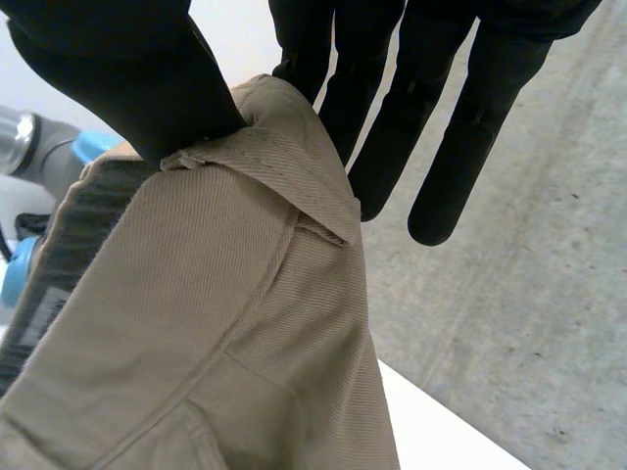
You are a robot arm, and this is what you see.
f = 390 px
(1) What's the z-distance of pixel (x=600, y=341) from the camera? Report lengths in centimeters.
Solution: about 58.1 cm
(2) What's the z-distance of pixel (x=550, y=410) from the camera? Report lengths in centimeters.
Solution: about 60.9 cm
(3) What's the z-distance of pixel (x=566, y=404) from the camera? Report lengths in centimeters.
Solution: about 59.7 cm
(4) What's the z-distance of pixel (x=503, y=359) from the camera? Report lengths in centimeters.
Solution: about 65.7 cm
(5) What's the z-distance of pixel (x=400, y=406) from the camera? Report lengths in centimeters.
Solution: about 67.7 cm
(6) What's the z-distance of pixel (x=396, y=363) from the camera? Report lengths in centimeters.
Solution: about 76.8 cm
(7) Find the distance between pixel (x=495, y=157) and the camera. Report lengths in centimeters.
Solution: about 70.3 cm
